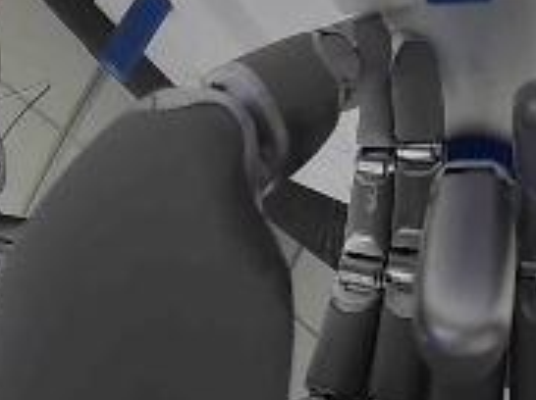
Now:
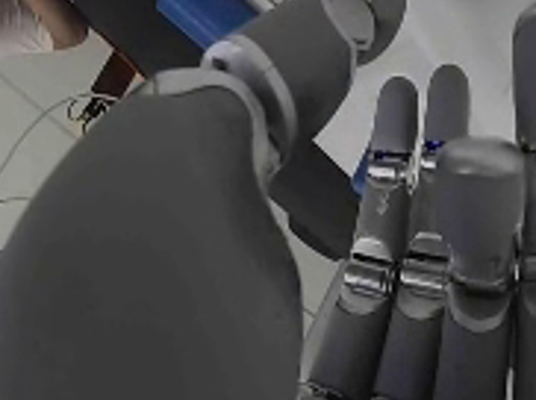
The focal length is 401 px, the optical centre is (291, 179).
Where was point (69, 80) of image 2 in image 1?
out of view
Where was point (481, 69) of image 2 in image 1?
out of view
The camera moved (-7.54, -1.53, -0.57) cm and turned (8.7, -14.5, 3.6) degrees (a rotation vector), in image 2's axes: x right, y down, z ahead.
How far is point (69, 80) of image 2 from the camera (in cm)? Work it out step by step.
In image 1: out of view, so can't triangulate
Estimated depth: about 123.1 cm
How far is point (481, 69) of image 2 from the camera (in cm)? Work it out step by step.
In image 1: out of view, so can't triangulate
Estimated depth: about 14.9 cm
